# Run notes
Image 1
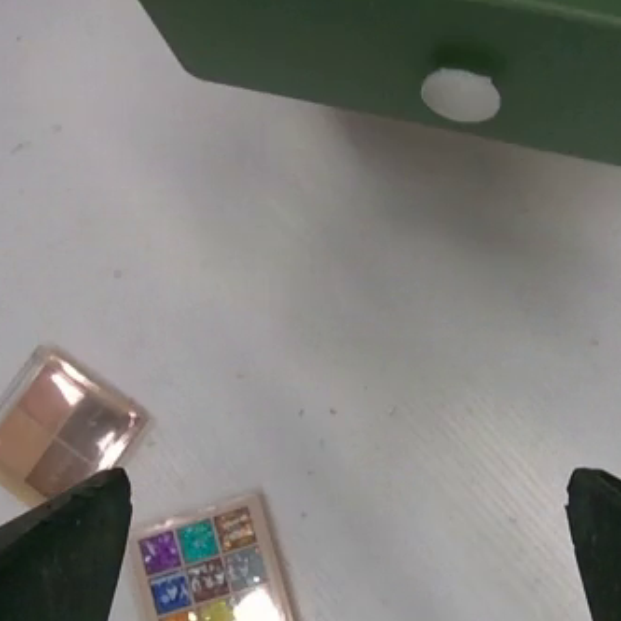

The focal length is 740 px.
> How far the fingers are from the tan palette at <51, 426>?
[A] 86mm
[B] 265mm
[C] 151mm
B
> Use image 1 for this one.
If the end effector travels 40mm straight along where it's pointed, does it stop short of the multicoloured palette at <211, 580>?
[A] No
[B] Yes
B
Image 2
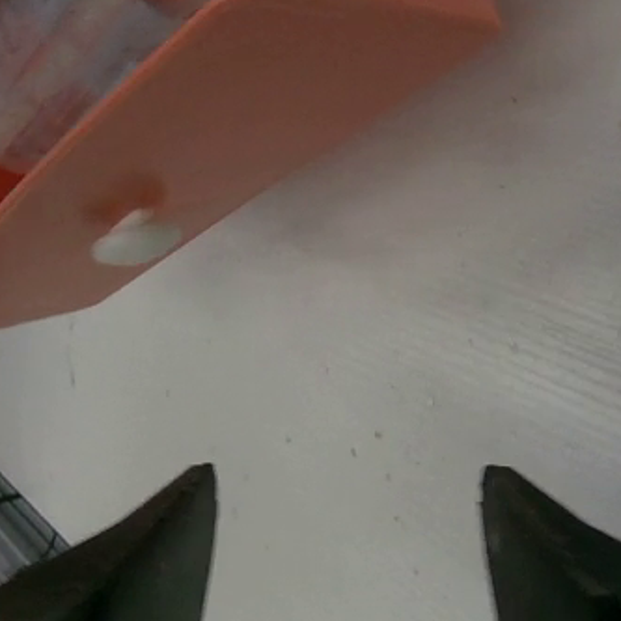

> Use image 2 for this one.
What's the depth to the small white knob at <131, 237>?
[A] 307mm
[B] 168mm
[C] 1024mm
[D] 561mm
B
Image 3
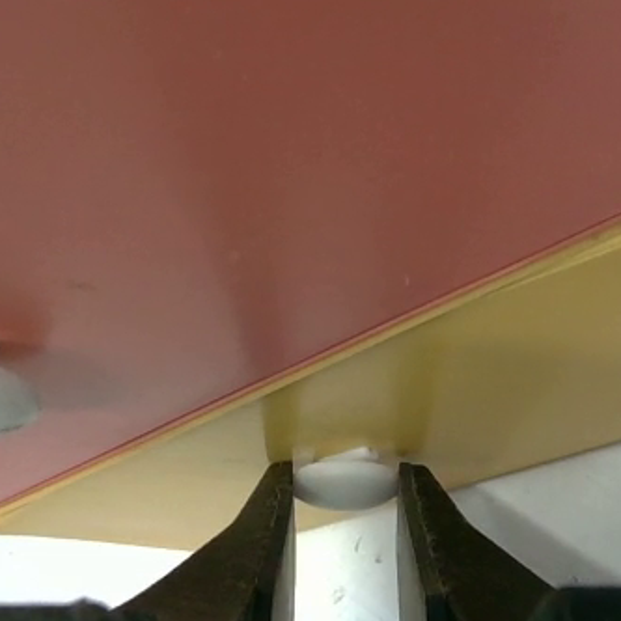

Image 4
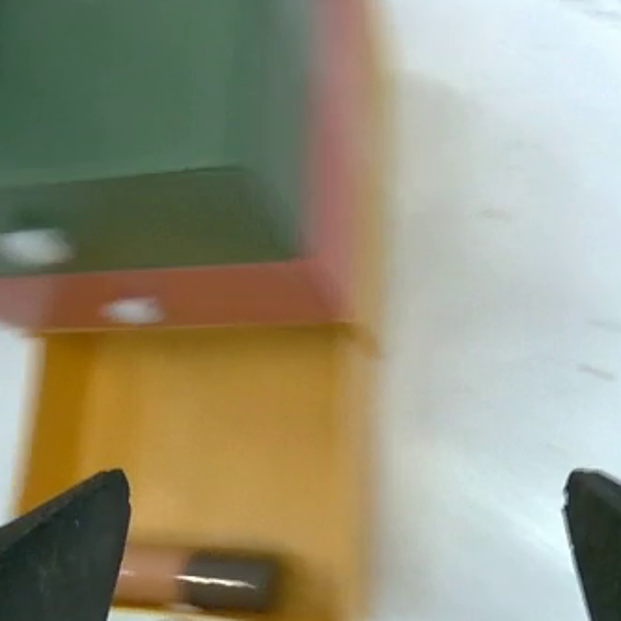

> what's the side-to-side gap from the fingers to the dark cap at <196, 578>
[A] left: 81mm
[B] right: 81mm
A
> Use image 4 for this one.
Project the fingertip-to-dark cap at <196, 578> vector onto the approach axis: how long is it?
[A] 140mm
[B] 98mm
B
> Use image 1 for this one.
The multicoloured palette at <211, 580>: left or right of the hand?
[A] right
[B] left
B
